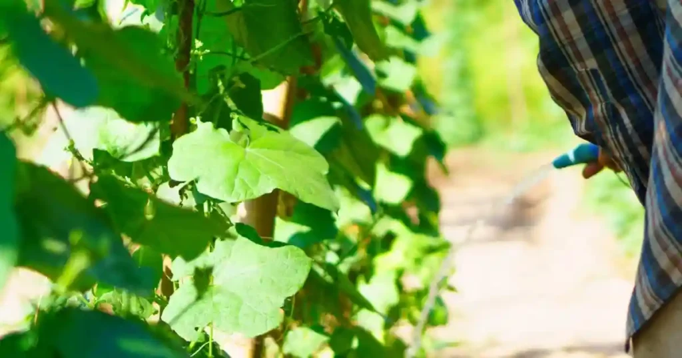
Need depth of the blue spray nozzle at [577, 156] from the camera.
200 centimeters
